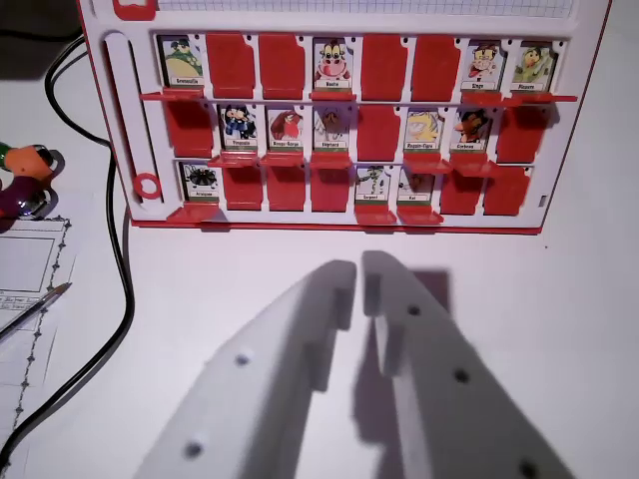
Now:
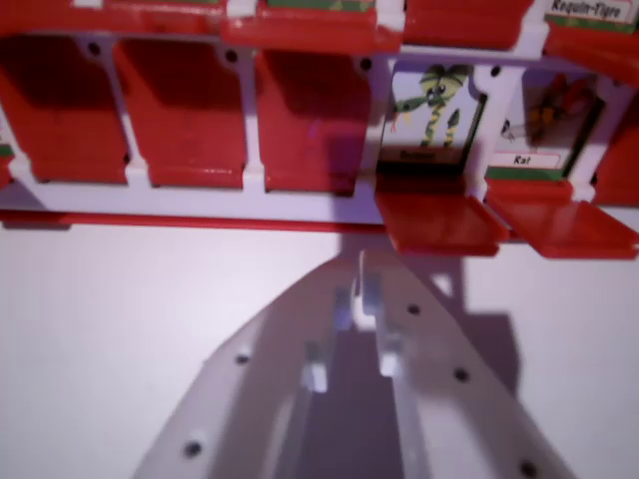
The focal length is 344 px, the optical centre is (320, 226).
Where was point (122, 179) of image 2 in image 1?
[259, 208]
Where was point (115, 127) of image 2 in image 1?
[261, 189]
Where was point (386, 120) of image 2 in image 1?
[356, 184]
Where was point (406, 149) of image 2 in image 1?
[365, 194]
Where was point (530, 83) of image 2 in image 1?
[407, 170]
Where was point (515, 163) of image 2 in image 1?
[409, 199]
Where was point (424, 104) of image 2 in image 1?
[370, 178]
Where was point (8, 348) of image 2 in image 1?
[205, 278]
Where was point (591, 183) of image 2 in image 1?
[439, 205]
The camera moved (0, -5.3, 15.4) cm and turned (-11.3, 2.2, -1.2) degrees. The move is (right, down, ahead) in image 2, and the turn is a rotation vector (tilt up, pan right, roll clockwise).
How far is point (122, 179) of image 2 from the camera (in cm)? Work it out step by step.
Same point in image 1: (259, 208)
Lens distortion: small
Without the rotation = (259, 208) rotated by (11.3, -2.2, 1.2) degrees = (244, 136)
Parallax in x = 244 − 122 = 122 px
Pixels from centre = 244 − 320 = -76 px
Depth = (focal length × move right − pixels from centre × move ahead) ÷ parallax = (344 × 0 − (-76) × 15.4) ÷ 122 = (0 − (-1170.4)) ÷ 122 = 1170.4 ÷ 122 = 9.6 cm
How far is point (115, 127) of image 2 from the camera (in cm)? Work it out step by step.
Same point in image 1: (261, 189)
Lens distortion: small
Without the rotation = (261, 189) rotated by (11.3, -2.2, 1.2) degrees = (246, 116)
Parallax in x = 246 − 115 = 131 px
Pixels from centre = 246 − 320 = -74 px
Depth = (focal length × move right − pixels from centre × move ahead) ÷ parallax = (344 × 0 − (-74) × 15.4) ÷ 131 = (0 − (-1139.6)) ÷ 131 = 1139.6 ÷ 131 = 8.7 cm
